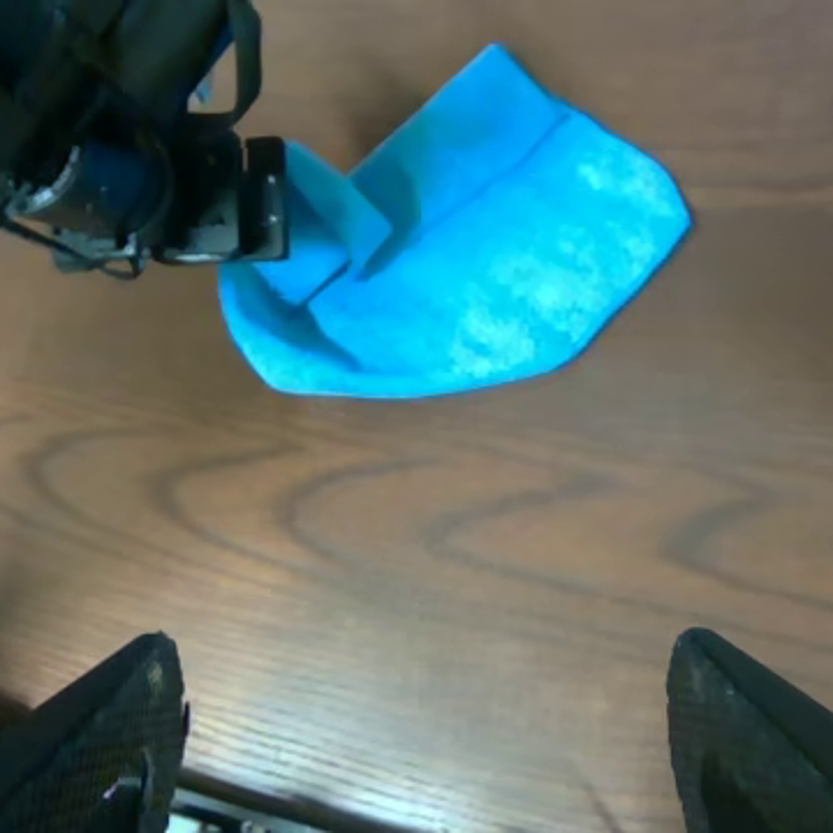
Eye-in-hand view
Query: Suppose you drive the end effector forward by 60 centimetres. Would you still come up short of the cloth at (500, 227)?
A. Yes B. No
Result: B.
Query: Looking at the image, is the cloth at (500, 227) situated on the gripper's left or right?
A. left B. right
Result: B.
